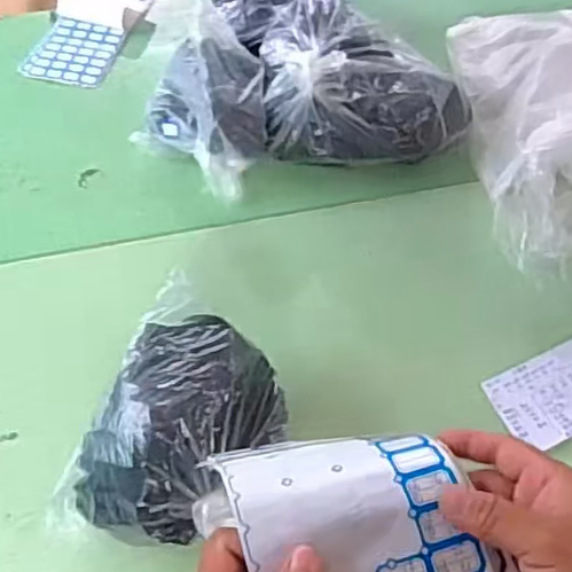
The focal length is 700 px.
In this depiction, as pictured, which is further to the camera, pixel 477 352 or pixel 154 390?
pixel 477 352

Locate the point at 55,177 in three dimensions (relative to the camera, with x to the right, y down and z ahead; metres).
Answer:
(-0.324, -0.154, 1.027)

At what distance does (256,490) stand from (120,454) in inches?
12.48

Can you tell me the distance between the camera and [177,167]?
1.020 m

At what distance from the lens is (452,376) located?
82.5cm

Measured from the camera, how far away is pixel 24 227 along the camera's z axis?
0.993m

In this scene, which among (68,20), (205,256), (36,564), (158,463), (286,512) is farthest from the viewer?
(68,20)

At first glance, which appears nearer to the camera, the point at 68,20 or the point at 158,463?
the point at 158,463

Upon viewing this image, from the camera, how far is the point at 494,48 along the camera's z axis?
1.041m

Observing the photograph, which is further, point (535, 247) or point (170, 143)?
point (170, 143)

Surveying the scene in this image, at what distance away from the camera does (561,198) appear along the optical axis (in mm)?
886

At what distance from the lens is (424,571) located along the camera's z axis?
353 mm

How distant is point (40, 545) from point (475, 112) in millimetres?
782

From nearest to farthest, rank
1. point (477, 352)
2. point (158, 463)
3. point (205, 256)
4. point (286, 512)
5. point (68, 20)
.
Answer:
point (286, 512), point (158, 463), point (477, 352), point (205, 256), point (68, 20)

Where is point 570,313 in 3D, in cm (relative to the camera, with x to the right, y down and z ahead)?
(34.9, 3.4, 83.1)

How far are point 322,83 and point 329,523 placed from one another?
0.654 metres

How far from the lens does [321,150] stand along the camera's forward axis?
3.065 ft

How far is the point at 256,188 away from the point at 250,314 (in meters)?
0.214

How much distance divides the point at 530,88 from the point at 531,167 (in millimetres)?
111

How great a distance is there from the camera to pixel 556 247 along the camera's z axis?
2.759 feet

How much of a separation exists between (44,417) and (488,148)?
667 mm

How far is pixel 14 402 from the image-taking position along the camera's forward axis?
32.93 inches

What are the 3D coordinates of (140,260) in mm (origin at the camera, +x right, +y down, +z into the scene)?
(-186, -32, 923)
